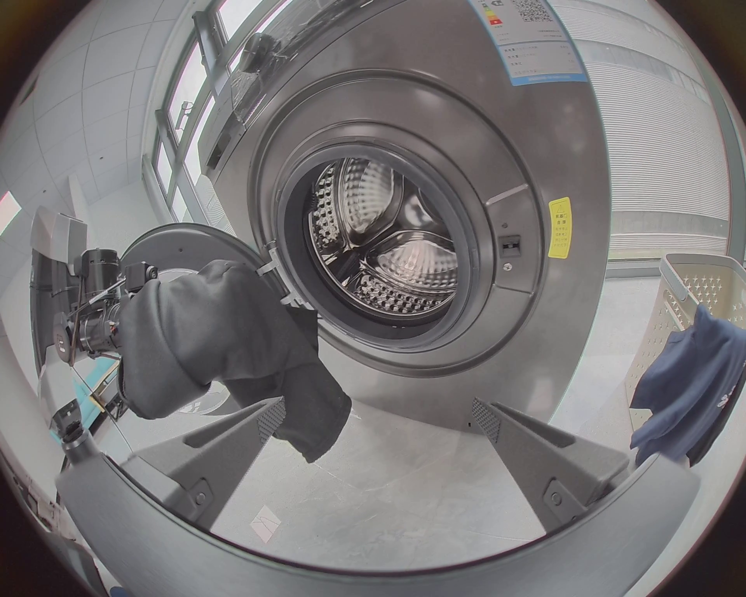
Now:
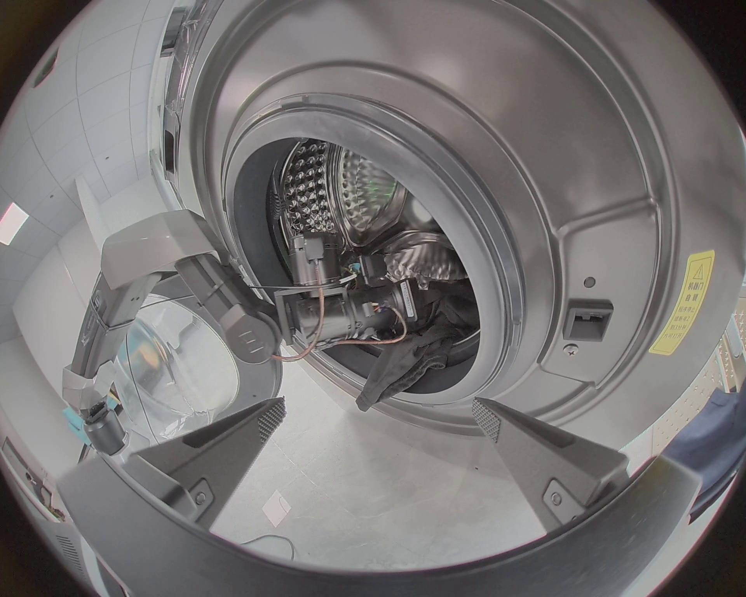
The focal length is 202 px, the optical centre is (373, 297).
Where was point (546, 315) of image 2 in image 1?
[490, 250]
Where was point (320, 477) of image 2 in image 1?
[325, 458]
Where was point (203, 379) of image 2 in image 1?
hidden
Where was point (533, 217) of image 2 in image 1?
[475, 202]
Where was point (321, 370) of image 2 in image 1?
[331, 344]
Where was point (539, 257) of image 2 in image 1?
[480, 219]
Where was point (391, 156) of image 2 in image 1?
[414, 176]
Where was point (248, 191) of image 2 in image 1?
[300, 188]
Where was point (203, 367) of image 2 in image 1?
hidden
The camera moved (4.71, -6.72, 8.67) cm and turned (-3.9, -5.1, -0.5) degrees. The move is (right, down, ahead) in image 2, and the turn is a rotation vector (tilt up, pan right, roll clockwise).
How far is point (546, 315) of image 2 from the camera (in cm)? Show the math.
Match in image 1: (490, 250)
Lens distortion: too large to triangulate
Depth ~ 8.0 cm
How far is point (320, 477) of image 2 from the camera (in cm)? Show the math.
Match in image 1: (325, 458)
Lens distortion: too large to triangulate
Depth ~ 43.5 cm
